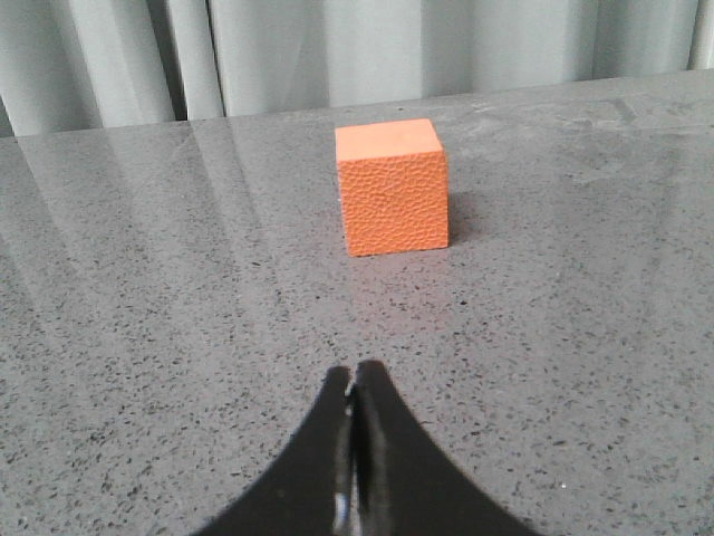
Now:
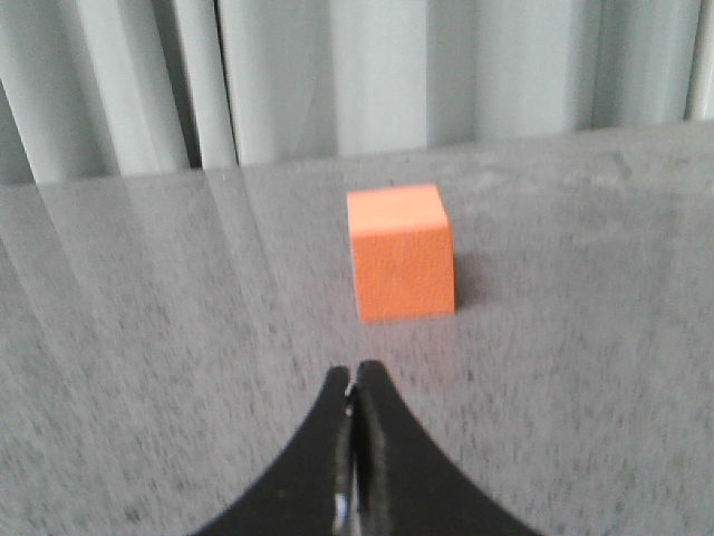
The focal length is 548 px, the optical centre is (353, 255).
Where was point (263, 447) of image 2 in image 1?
[243, 372]
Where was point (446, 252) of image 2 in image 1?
[440, 181]
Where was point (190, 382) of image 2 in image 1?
[167, 313]
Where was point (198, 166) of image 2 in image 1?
[183, 120]
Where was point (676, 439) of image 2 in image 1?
[684, 358]
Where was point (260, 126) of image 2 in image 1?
[248, 76]
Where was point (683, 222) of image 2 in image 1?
[687, 161]
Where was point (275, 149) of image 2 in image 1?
[263, 100]
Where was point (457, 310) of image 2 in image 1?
[451, 244]
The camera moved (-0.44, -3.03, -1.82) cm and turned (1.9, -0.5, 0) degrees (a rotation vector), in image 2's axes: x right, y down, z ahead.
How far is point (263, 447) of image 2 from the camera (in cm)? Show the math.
In image 1: (243, 372)
Lens distortion: small
Corrected for the turn = (243, 372) rotated by (-1.9, 0.5, 0) degrees = (247, 391)
Disparity in y = 391 - 447 = -56 px
Pixels from centre = 391 - 255 = 136 px
Depth = (focal length * move down - pixels from centre * move ahead) / disparity = (548 * (-3.03) - 136 * (-1.82)) / (-56) = (-1660.44 - (-247.52)) / (-56) = -1412.92 / (-56) = 25.2 cm
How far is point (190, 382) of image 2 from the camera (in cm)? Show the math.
In image 1: (167, 313)
Lens distortion: small
Corrected for the turn = (167, 313) rotated by (-1.9, 0.5, 0) degrees = (172, 331)
Disparity in y = 331 - 382 = -51 px
Pixels from centre = 331 - 255 = 76 px
Depth = (focal length * move down - pixels from centre * move ahead) / disparity = (548 * (-3.03) - 76 * (-1.82)) / (-51) = (-1660.44 - (-138.32)) / (-51) = -1522.12 / (-51) = 29.8 cm
